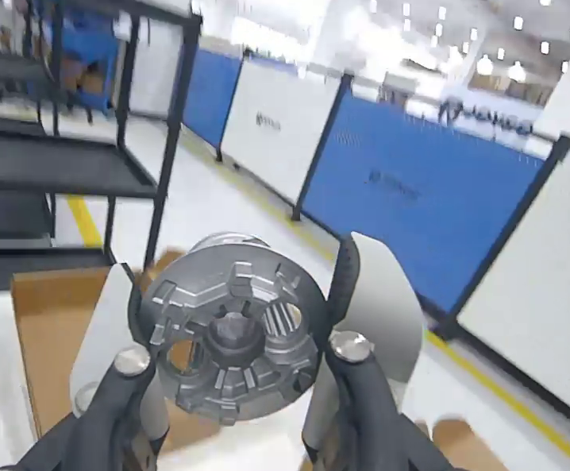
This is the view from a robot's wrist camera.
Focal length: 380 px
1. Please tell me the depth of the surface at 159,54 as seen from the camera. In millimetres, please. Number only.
3643
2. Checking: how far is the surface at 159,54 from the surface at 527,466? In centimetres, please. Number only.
402.7
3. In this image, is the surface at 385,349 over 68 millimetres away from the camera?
Yep
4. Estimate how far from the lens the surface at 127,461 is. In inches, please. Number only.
2.7
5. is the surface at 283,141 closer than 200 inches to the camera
Yep
